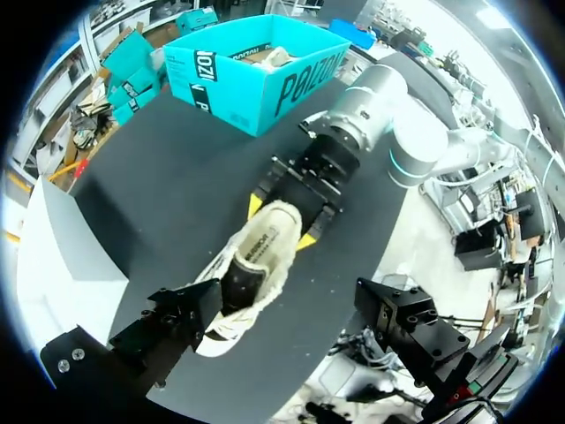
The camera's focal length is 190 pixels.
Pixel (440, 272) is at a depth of 135.7cm.
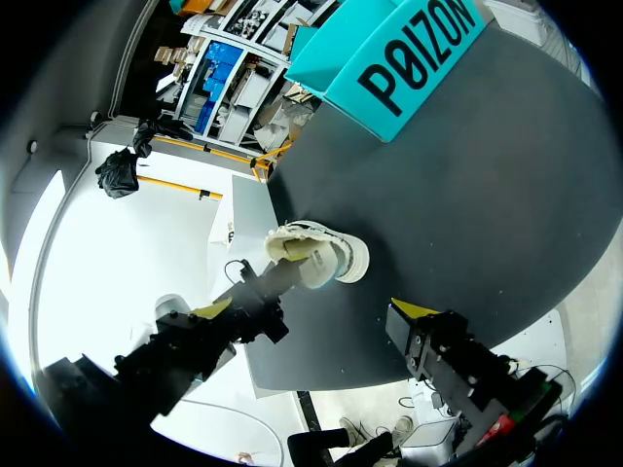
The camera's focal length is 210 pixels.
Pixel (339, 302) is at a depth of 35.8cm.
